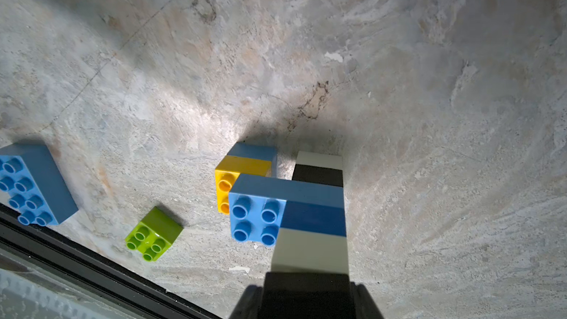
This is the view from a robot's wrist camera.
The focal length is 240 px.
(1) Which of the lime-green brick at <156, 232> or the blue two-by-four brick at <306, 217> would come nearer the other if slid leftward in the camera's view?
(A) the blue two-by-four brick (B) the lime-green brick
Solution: A
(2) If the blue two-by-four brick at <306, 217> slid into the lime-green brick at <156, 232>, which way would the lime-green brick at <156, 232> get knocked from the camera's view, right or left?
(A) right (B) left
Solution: B
